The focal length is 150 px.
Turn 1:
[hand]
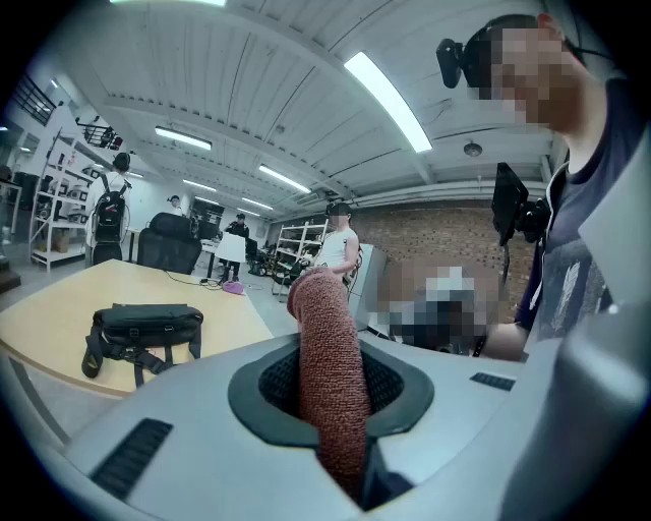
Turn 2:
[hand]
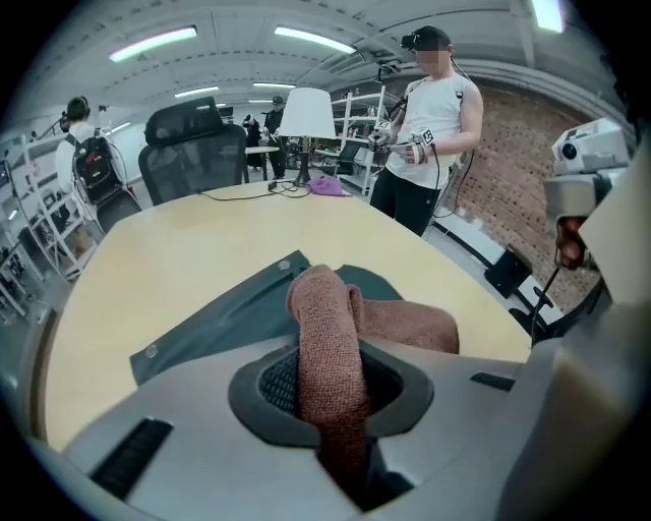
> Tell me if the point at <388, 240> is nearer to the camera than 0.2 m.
no
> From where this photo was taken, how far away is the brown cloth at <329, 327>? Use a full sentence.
The distance from the camera to the brown cloth at <329, 327> is 0.08 m.
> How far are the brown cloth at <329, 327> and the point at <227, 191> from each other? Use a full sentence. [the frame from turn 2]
From the brown cloth at <329, 327> to the point at <227, 191> it is 0.66 m.
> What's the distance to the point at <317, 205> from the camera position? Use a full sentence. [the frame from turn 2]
In camera coordinates, the point at <317, 205> has a depth of 0.48 m.
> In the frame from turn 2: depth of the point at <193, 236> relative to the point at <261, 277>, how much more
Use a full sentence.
Taking the point at <261, 277> as the reference, the point at <193, 236> is farther away by 0.08 m.
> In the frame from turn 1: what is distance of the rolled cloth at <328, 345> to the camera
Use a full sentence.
As far as I can tell, the rolled cloth at <328, 345> is 0.07 m from the camera.
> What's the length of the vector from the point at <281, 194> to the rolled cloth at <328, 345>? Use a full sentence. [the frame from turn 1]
The distance separating the point at <281, 194> and the rolled cloth at <328, 345> is roughly 5.35 m.
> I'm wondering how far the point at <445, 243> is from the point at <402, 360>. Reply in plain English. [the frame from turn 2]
Straight-line distance, the point at <402, 360> to the point at <445, 243>: 2.57 m.
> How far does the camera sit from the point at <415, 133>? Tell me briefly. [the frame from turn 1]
The point at <415, 133> is at a depth of 1.20 m.
